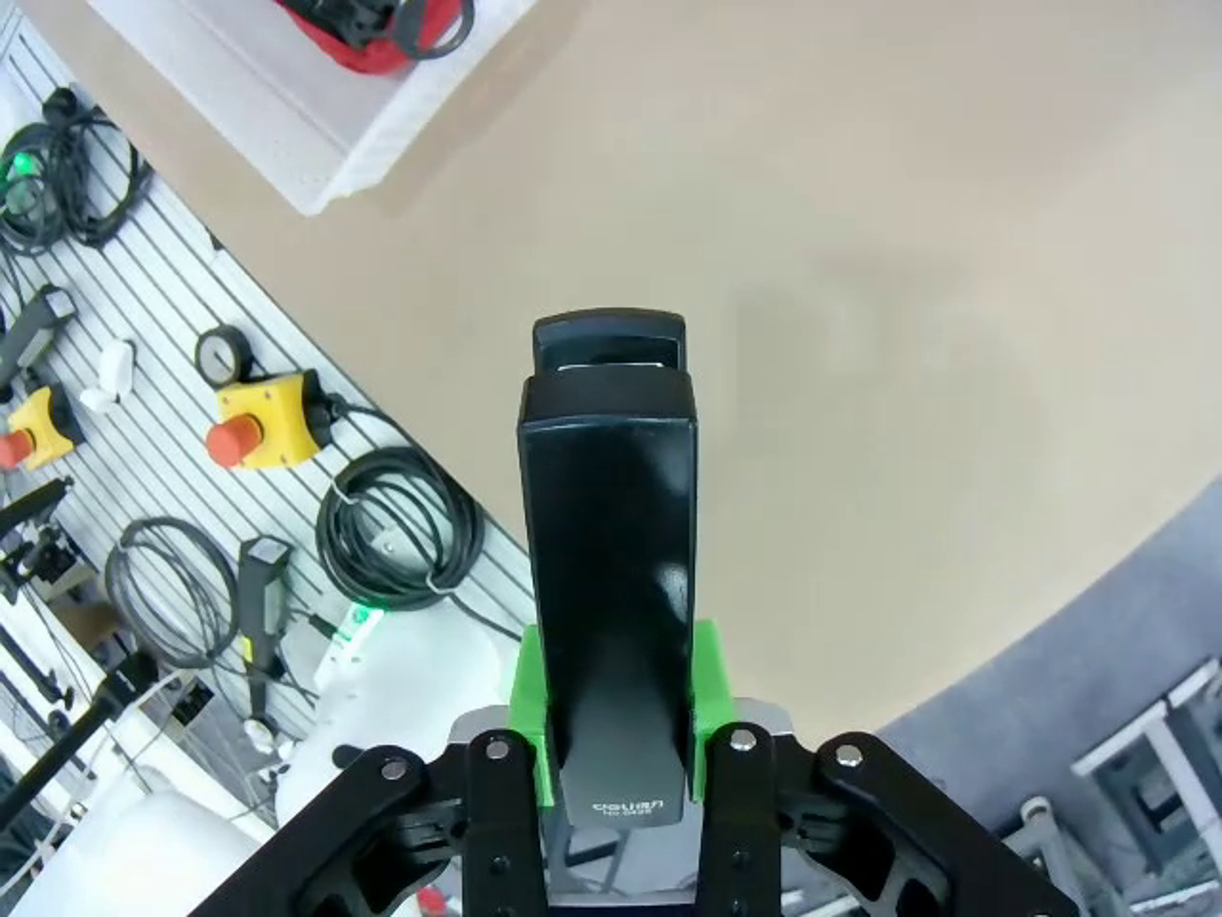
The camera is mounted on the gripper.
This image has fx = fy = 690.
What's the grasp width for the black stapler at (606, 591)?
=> ~1.0 in
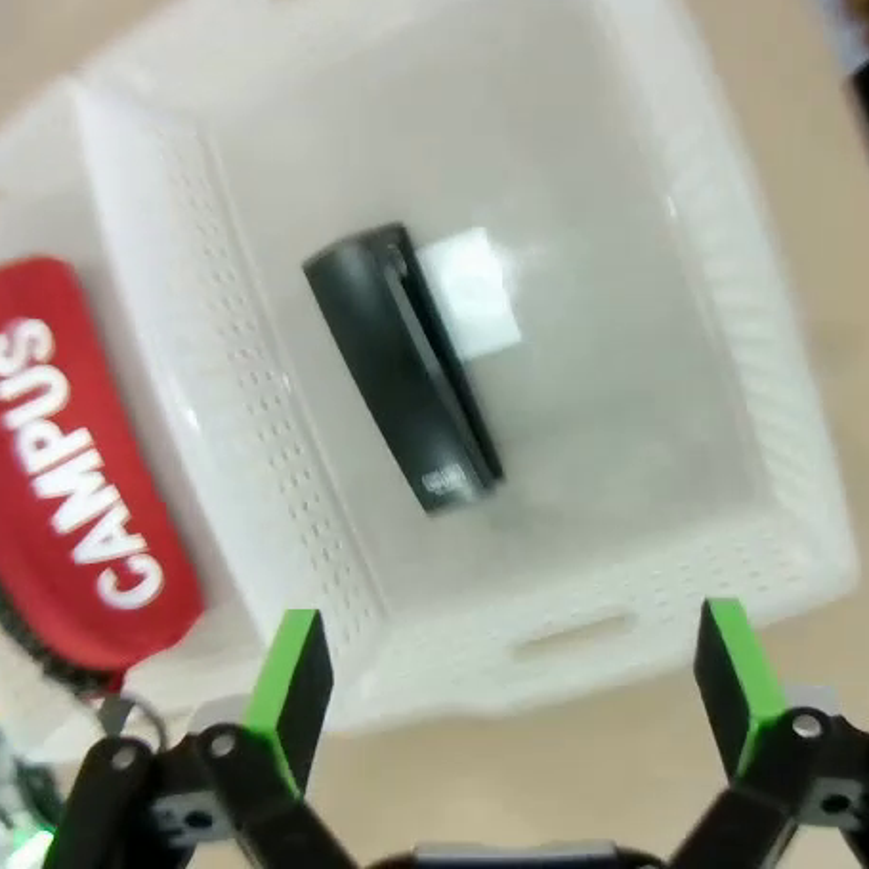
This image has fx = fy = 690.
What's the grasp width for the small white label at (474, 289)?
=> ~1.3 in
